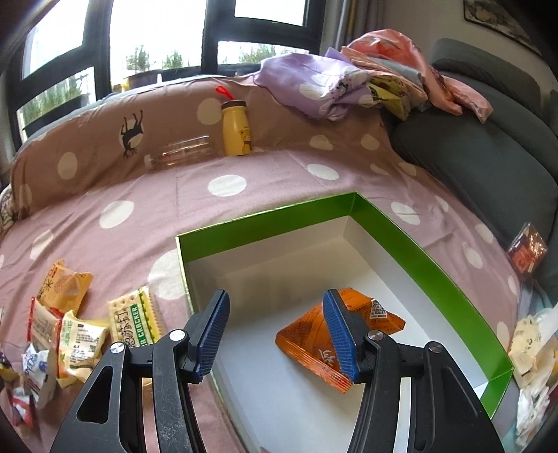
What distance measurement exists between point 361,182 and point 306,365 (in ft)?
1.280

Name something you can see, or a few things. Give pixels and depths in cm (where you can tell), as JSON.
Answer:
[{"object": "clear bottle", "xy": [181, 153]}, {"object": "grey sofa", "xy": [488, 157]}, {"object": "green box", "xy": [401, 247], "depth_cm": 19.8}, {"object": "yellow bottle", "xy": [237, 129], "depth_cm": 44.3}, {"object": "red packet", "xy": [527, 253]}, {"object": "orange pack", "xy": [309, 336], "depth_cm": 14.4}]

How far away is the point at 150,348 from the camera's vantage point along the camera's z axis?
67 millimetres

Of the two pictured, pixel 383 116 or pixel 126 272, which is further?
pixel 383 116

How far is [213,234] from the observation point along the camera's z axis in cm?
18.7

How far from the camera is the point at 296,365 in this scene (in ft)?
0.534

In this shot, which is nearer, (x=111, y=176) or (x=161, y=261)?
(x=161, y=261)

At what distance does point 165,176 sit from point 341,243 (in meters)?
0.356

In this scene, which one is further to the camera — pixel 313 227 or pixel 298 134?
pixel 298 134

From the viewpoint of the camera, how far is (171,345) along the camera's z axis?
0.066 m

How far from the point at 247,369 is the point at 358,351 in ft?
0.416

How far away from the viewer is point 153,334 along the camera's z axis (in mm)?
154

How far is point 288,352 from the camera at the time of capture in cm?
15.5

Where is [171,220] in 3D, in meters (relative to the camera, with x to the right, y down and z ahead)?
(-0.154, -0.026, 0.288)

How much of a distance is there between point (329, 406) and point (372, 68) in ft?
2.537

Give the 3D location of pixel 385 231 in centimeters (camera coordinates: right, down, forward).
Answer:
(11.9, -0.7, 21.5)

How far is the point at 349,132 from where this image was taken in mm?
586

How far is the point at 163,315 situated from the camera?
7.32 inches
